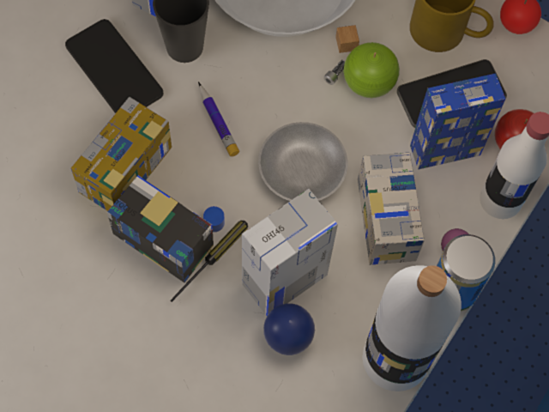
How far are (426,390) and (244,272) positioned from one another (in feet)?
3.518

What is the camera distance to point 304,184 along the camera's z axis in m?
1.565

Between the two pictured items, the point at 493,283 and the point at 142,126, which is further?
the point at 493,283

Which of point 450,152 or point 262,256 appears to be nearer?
point 262,256

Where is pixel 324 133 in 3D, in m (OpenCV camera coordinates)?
(0.070, -0.102, 1.576)

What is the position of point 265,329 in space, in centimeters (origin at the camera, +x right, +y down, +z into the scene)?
(-1.2, 15.8, 143.7)

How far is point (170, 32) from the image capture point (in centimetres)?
155.2

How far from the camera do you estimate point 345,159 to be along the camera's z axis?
1555 mm

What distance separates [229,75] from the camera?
163.4 centimetres

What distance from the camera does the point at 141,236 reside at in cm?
145.0

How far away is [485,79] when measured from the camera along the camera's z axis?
1.450 meters

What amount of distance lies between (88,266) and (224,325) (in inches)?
7.92

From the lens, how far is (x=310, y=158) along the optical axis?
1.580 metres

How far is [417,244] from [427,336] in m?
0.247

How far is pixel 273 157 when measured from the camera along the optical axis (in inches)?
61.95

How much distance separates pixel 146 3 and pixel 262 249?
19.78 inches
